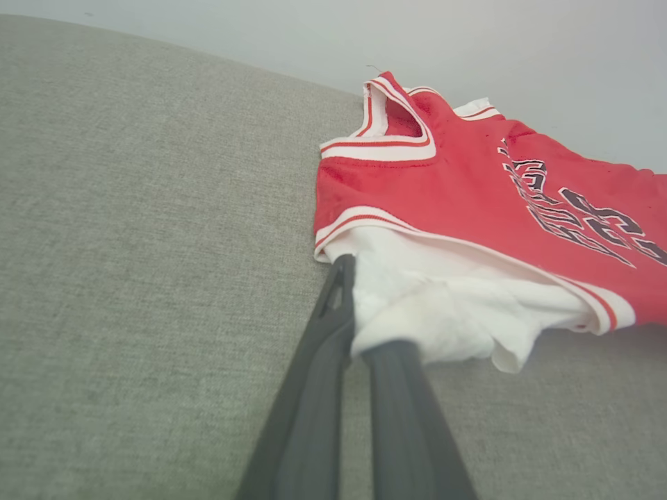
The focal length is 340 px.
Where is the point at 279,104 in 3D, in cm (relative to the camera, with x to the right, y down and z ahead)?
(-4.6, -12.7, 29.8)

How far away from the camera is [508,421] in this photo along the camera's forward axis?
156 millimetres

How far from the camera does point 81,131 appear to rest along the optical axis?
219mm

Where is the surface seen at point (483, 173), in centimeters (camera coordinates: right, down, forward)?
(12.3, -6.4, 26.8)

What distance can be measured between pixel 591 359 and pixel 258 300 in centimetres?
19.5

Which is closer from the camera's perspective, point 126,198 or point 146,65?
point 126,198

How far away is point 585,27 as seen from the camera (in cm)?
44.6

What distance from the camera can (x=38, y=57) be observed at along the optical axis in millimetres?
271

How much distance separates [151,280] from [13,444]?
0.071m

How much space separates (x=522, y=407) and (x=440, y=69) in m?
0.509

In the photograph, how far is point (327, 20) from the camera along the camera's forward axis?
0.471 m

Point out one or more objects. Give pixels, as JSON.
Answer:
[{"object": "white sleeve", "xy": [430, 312]}]

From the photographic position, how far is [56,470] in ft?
0.379

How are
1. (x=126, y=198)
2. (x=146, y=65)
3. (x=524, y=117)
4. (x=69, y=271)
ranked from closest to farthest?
(x=69, y=271), (x=126, y=198), (x=146, y=65), (x=524, y=117)

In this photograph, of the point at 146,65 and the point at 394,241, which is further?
the point at 146,65

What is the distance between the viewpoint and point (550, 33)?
45.7cm

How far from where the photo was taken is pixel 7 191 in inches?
7.09

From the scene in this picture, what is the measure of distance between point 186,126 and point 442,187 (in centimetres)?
18.3
